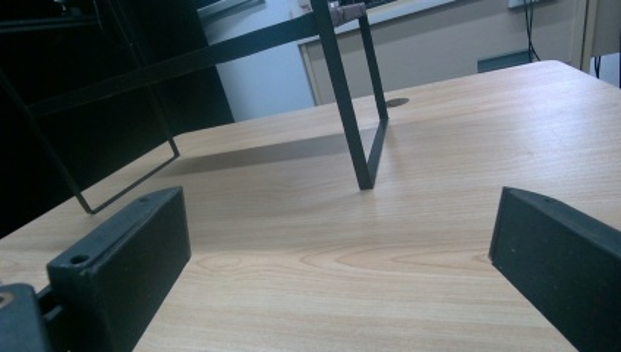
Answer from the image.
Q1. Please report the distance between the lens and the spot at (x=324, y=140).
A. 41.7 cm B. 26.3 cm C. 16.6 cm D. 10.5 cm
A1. A

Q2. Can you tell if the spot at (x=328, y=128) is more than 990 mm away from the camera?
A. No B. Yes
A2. A

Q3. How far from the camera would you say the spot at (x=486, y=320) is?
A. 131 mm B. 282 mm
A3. A

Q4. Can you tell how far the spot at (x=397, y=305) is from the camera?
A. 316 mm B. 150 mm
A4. B

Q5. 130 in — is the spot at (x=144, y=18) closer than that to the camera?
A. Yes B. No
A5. A

